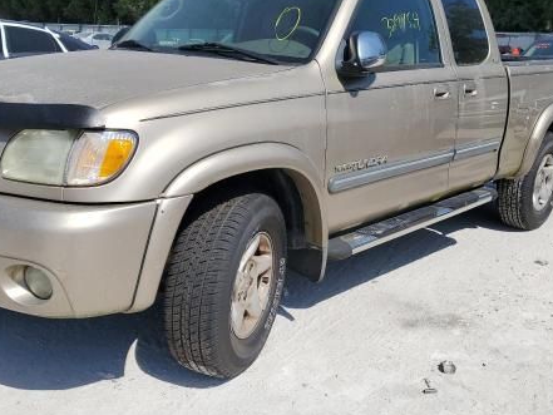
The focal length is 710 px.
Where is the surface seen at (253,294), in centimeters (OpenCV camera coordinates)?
(-11, 41, 339)

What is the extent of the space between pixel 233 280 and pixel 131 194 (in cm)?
66

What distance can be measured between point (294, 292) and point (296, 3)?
174cm

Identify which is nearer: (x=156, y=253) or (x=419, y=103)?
(x=156, y=253)

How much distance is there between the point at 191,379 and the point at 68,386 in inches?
22.1

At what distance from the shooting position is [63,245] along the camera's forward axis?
259 centimetres

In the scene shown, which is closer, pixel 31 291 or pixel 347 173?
pixel 31 291

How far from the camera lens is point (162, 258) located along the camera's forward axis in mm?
2820

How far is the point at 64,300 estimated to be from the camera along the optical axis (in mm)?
2699

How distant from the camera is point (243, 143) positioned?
3069 millimetres

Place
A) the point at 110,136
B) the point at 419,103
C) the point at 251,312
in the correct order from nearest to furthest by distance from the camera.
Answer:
the point at 110,136
the point at 251,312
the point at 419,103

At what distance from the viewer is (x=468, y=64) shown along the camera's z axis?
4.77 metres

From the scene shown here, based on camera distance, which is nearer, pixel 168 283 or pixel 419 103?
pixel 168 283

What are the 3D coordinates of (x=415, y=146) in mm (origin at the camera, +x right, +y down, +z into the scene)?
(822, -364, 4223)

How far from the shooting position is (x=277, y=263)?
3501 mm

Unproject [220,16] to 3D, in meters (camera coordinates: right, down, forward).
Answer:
(-0.33, -1.10, 4.06)

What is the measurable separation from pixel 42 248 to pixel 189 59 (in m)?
1.40

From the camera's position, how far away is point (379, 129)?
387 cm

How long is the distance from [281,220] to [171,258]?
630 millimetres

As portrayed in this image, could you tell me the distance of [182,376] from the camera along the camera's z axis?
336 centimetres

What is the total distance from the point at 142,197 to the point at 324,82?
49.3 inches

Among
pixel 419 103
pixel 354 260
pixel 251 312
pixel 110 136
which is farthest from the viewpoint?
pixel 354 260

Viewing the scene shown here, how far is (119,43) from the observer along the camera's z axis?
432cm
